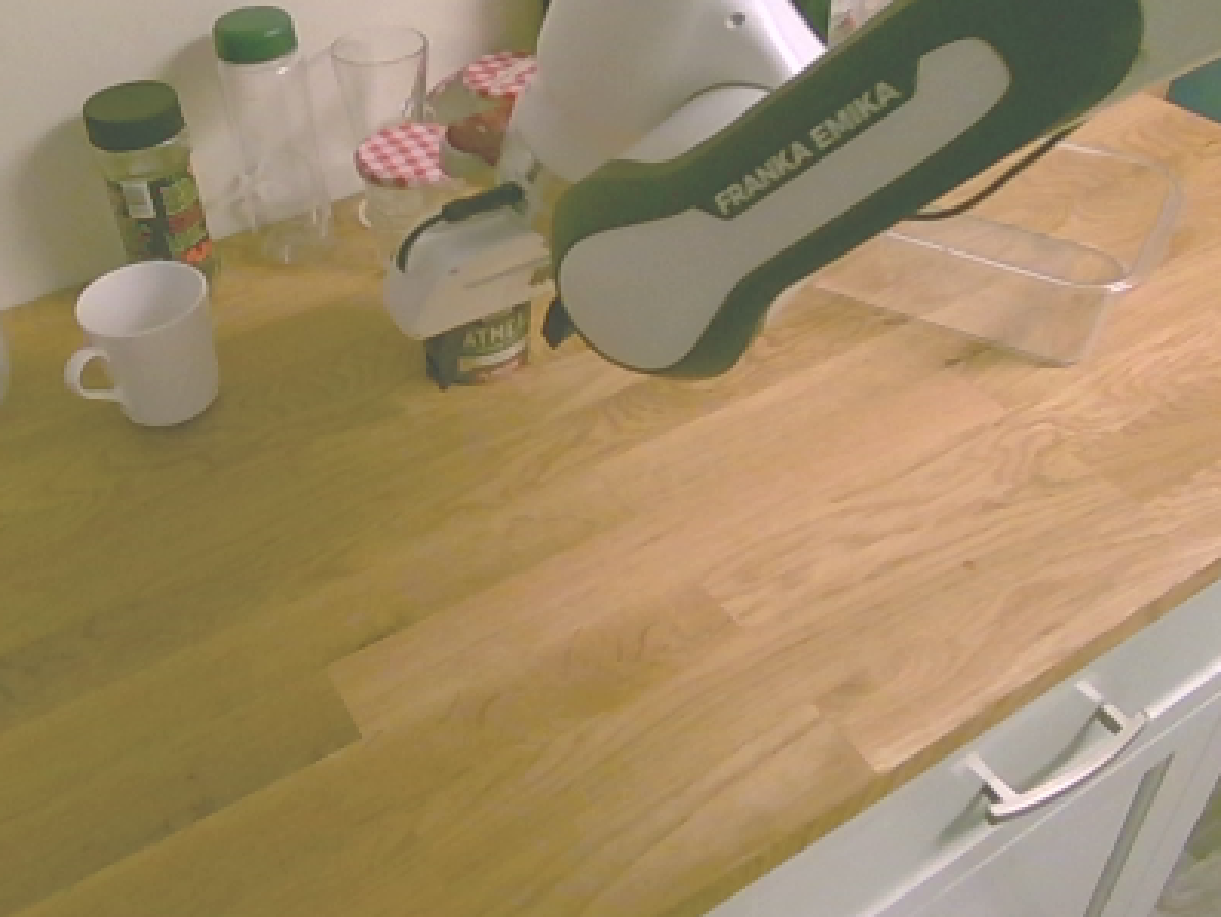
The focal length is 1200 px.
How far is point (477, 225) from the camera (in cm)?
62.7
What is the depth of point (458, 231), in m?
0.622
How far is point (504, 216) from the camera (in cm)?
63.6
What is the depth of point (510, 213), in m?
0.638
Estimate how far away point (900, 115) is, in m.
0.387
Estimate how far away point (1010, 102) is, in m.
0.367
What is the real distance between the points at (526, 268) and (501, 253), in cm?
3.7
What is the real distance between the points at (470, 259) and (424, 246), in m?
0.025
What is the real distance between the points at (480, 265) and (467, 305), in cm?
3.9
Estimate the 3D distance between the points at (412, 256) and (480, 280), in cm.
4.9
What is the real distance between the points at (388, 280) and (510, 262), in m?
0.068
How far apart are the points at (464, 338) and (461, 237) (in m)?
0.112
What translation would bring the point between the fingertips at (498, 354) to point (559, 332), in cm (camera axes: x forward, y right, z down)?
0.3, 4.1, -1.4
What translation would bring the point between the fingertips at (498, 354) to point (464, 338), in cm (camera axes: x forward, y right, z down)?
-7.7, -2.0, -1.1
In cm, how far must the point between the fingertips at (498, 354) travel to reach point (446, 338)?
8.4
